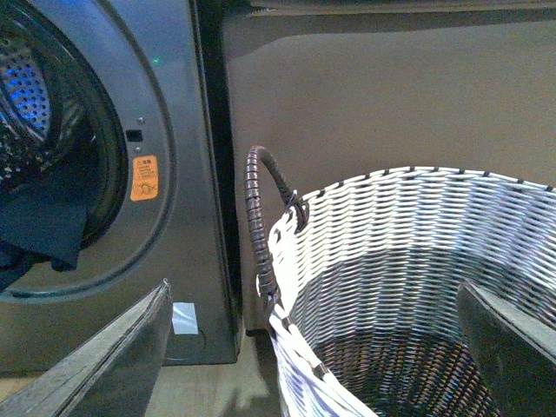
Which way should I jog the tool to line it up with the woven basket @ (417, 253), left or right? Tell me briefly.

Right, as far as I can tell.

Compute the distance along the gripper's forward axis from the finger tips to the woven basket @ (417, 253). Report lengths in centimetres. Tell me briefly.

30.4 cm ahead.

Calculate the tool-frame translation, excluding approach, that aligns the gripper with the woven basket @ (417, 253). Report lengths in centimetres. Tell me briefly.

Move 18.0 cm right and 21.3 cm down.

